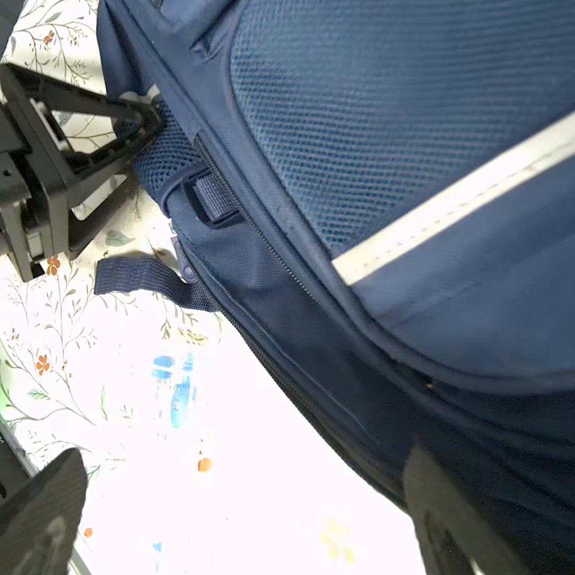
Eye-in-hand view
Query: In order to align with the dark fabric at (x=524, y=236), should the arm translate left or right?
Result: From what I can see, right.
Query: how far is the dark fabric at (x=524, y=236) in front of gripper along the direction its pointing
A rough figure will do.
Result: 2 centimetres from the fingertips.
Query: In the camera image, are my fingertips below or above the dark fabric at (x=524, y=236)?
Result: In the camera image, the fingertips are below the dark fabric at (x=524, y=236).
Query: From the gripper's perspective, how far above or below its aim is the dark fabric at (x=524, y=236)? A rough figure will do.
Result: The dark fabric at (x=524, y=236) is 5 centimetres up.
